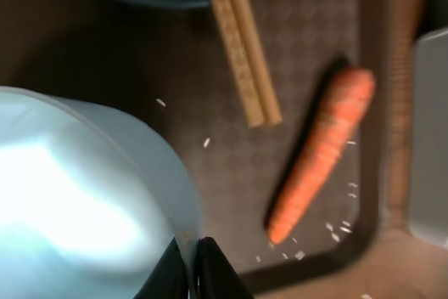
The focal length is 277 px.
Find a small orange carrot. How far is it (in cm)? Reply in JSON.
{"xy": [323, 148], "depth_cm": 17.6}
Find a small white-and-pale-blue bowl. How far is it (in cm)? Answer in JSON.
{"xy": [45, 195], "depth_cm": 13.7}
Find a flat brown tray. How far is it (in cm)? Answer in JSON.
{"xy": [256, 195], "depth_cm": 19.7}
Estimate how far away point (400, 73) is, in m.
0.21
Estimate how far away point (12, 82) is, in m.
0.15
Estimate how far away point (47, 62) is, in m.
0.15
